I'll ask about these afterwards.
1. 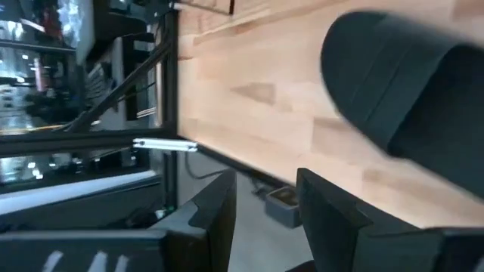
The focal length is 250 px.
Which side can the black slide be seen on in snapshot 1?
Right.

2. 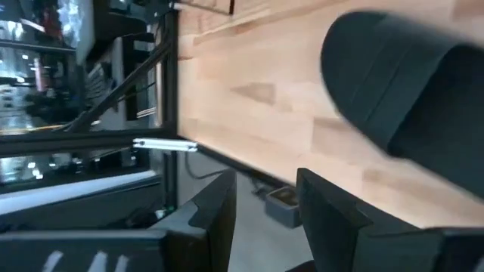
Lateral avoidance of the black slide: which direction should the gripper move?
Left.

